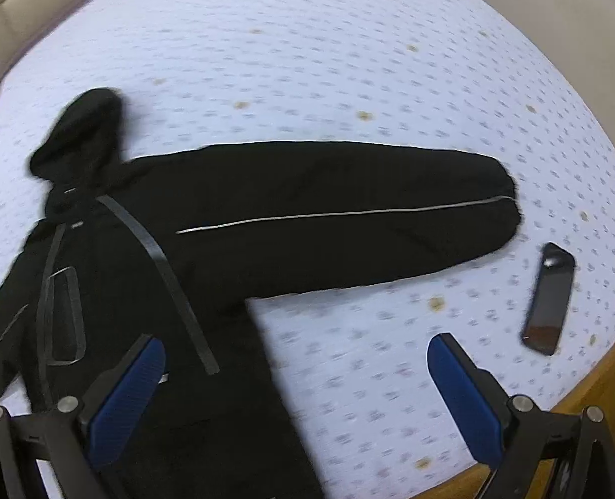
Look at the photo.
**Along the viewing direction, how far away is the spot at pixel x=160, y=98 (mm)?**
462 millimetres.

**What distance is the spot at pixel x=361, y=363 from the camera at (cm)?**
29.8 centimetres.

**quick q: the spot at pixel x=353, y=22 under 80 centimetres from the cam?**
Yes.

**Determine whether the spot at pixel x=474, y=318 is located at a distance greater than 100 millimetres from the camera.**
Yes.

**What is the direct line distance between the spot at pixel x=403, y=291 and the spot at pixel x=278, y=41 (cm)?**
49.4 centimetres.

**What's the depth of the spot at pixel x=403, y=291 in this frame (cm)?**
31.3 centimetres.

